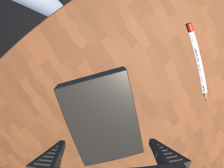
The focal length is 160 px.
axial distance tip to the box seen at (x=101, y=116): 1.9 inches
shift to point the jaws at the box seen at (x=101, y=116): left: 0.2 inches, then up: 0.3 inches
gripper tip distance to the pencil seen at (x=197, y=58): 6.7 inches
